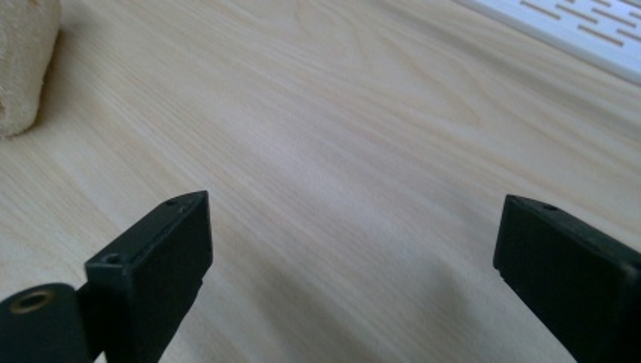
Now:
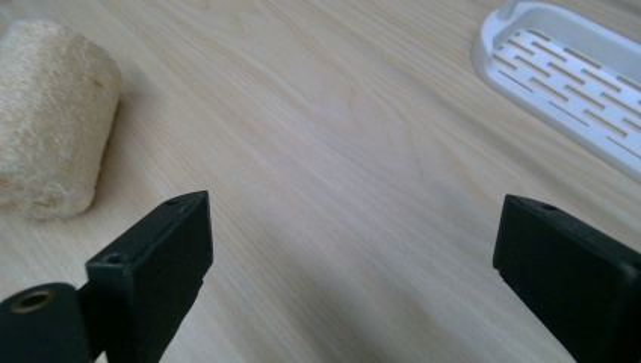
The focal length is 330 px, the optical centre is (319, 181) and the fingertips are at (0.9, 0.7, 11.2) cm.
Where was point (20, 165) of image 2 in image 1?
out of view
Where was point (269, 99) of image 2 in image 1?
[217, 17]
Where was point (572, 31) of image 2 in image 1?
out of view
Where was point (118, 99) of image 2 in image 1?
[59, 26]
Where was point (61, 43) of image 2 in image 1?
out of view
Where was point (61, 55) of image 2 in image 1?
out of view
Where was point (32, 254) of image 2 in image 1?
out of view
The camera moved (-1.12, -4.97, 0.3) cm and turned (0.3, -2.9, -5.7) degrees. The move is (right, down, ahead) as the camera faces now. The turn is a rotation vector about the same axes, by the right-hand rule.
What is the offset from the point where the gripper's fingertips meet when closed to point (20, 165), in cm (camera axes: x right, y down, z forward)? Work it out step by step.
In image 1: out of view, so can't triangulate
Depth ≈ 11.9 cm
Right of the camera = (x - centre x) · depth / focal length = (20 - 319) · 11.9 / 330 = -10.8 cm
Down from the camera = (y - centre y) · depth / focal length = (165 - 181) · 11.9 / 330 = -0.6 cm
Offset = (right, down, depth) - fingertips = (-10.8, -0.6, 11.9) - (0.9, 0.7, 11.2) = (-11.7, -1.3, 0.7) cm
Between the fingers? no
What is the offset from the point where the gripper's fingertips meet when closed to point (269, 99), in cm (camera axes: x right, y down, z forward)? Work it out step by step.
In image 1: (217, 17)
Lens distortion: small
Corrected for the turn = (217, 17) rotated by (-0.3, 2.9, 5.7) degrees = (252, 13)
Shift in y = 13 - 99 = -86 px
Pixels from centre = 13 - 181 = -168 px
Depth = (focal length · move down - pixels from centre · move ahead) / shift = (330 · (-4.97) - (-168) · 0.3) / (-86) = (-1640.1 - (-50.4)) / (-86) = -1589.7 / (-86) = 18.5 cm
Right of the camera = (x - centre x) · depth / focal length = (269 - 319) · 18.5 / 330 = -2.8 cm
Down from the camera = (y - centre y) · depth / focal length = (99 - 181) · 18.5 / 330 = -4.6 cm
Offset = (right, down, depth) - fingertips = (-2.8, -4.6, 18.5) - (0.9, 0.7, 11.2) = (-3.7, -5.3, 7.3) cm
Between the fingers? no
